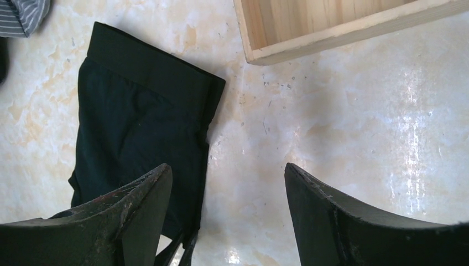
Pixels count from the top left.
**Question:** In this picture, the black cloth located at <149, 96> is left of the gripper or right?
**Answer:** Left

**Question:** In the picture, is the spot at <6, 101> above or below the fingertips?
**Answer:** Above

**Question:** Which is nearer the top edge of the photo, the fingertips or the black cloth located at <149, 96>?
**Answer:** The black cloth located at <149, 96>

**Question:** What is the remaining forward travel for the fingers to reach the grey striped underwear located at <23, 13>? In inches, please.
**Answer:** 8.9 inches

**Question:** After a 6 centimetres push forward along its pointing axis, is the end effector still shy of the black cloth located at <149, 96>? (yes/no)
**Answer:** Yes

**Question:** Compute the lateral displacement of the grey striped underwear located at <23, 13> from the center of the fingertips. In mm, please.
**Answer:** 260 millimetres left

